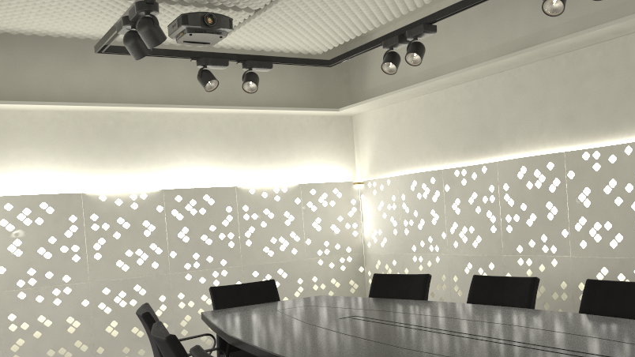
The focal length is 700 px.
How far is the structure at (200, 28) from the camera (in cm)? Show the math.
Opposite edges: (167, 27), (233, 29)
Physical size ≈ 40.6 cm
Size in the image = √((233 - 167)² + (29 - 27)²) = 66 px
Distance = focal length · physical size / size in the image = 700 · 40.6 / 66 = 430.6 cm
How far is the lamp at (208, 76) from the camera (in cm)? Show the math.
Opposite edges: (210, 57), (210, 91)
Physical size ≈ 19.6 cm
Size in the image = 91 - 57 = 34 px
Distance = focal length · physical size / size in the image = 700 · 19.6 / 34 = 403.5 cm
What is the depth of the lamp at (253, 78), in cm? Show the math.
Opposite edges: (252, 60), (252, 93)
Physical size ≈ 19.6 cm
Size in the image = 93 - 60 = 33 px
Distance = focal length · physical size / size in the image = 700 · 19.6 / 33 = 415.8 cm
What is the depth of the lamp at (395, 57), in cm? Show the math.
Opposite edges: (404, 33), (387, 74)
Physical size ≈ 24.5 cm
Size in the image = √((404 - 387)² + (74 - 33)²) = 44 px
Distance = focal length · physical size / size in the image = 700 · 24.5 / 44 = 389.8 cm
